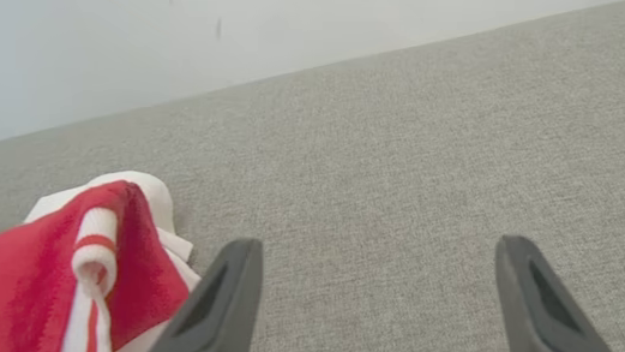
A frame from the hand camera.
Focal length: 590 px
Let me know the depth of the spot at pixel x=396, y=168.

It's about 26.2 cm away.

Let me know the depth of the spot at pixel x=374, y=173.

It's about 26.3 cm away.

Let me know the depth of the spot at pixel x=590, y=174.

It's about 22.6 cm away.

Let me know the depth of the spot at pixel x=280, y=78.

It's about 40.2 cm away.

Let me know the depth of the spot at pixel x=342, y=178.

It's about 26.8 cm away.

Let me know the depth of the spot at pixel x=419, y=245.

It's about 21.8 cm away.

